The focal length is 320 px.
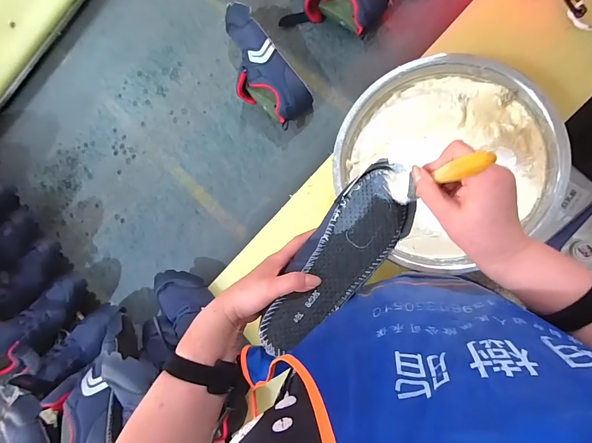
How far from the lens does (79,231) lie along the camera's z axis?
820mm

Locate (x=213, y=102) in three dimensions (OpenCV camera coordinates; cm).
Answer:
(-18.6, -27.3, 76.2)

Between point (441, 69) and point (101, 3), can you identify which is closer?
point (441, 69)

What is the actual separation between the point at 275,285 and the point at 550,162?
1.498ft

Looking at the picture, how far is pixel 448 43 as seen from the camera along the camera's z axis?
0.603 m

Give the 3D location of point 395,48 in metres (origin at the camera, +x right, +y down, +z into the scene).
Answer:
(0.212, -0.362, 0.677)

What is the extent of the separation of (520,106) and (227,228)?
0.593 meters

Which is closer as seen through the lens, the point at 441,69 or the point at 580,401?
the point at 580,401

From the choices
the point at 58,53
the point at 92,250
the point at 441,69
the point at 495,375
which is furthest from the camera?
the point at 58,53

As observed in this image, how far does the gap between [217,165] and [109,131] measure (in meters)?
0.311

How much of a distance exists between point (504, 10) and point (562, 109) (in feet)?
0.698

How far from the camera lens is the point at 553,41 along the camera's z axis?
0.565m

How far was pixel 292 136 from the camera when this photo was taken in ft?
2.317

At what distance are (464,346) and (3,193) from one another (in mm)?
997

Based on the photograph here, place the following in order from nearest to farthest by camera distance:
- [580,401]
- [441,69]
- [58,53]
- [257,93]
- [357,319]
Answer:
[580,401]
[357,319]
[441,69]
[257,93]
[58,53]

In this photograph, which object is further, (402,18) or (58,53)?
(58,53)

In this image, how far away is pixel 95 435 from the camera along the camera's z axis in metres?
0.515

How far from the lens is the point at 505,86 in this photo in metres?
0.493

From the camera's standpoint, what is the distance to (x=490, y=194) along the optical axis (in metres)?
0.278

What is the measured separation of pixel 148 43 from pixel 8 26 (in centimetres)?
36.9

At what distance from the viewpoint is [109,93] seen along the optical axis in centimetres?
84.1

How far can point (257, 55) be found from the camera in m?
0.650

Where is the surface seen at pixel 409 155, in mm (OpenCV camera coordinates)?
(198, -114, 545)
